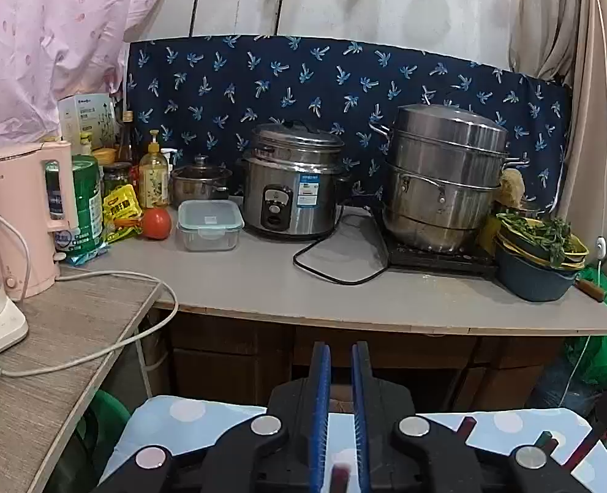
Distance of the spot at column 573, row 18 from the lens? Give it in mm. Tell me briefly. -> The distance between the lens and the spot at column 573, row 18 is 801 mm.
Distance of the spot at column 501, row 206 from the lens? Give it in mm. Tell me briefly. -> The distance between the lens and the spot at column 501, row 206 is 880 mm.
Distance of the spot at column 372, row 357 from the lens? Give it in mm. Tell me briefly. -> The distance between the lens and the spot at column 372, row 357 is 771 mm.
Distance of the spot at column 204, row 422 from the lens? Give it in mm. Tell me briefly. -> The distance between the lens and the spot at column 204, row 422 is 438 mm.
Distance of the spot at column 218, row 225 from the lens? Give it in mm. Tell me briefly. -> The distance between the lens and the spot at column 218, row 225 is 796 mm.
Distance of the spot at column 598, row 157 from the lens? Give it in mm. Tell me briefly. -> The distance between the lens and the spot at column 598, row 157 is 880 mm.
